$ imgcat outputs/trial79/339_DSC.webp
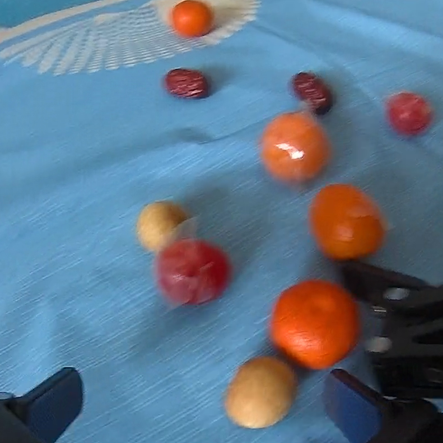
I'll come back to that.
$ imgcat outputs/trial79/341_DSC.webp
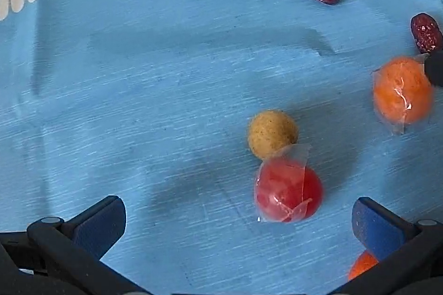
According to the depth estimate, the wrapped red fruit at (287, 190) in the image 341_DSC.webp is 5.9 in from the camera.
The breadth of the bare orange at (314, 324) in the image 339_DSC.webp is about 1.4 in.
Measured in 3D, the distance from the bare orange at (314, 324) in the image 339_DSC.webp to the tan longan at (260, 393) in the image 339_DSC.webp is 1.3 in.
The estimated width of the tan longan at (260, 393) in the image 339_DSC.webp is 1.0 in.
